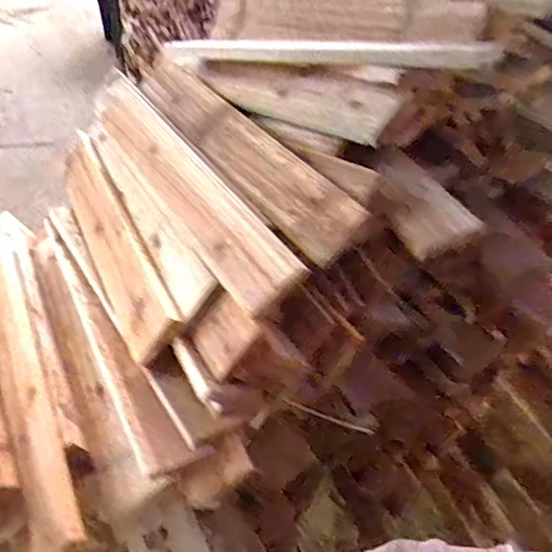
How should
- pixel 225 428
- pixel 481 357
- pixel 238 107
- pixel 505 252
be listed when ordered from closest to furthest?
pixel 225 428
pixel 238 107
pixel 505 252
pixel 481 357

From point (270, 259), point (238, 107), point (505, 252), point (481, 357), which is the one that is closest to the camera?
point (270, 259)

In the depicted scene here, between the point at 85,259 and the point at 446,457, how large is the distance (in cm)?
79.7

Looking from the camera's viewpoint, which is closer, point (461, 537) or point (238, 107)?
point (238, 107)

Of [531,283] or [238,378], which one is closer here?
[238,378]

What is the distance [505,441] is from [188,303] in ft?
1.847

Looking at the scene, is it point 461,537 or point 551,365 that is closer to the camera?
point 551,365

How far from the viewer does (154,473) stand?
1.892 feet

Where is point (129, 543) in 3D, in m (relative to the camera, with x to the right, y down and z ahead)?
(-0.246, 0.450, 0.856)

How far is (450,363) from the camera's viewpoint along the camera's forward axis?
40.93 inches

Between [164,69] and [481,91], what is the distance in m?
0.517

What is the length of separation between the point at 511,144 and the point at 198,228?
0.468 metres

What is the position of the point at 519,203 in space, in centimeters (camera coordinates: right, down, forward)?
(38.6, -11.5, 80.6)

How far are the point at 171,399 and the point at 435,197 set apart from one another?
418 millimetres

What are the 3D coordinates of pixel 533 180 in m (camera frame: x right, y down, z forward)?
(0.392, -0.146, 0.773)

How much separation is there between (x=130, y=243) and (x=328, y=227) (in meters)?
0.291

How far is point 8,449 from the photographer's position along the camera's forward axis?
2.133 ft

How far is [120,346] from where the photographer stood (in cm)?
69.7

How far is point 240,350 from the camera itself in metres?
0.588

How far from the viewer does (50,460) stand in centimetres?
60.6

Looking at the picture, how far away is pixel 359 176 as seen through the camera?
0.616 metres

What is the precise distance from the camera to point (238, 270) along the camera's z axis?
592 millimetres

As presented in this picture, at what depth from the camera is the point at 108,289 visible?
728mm
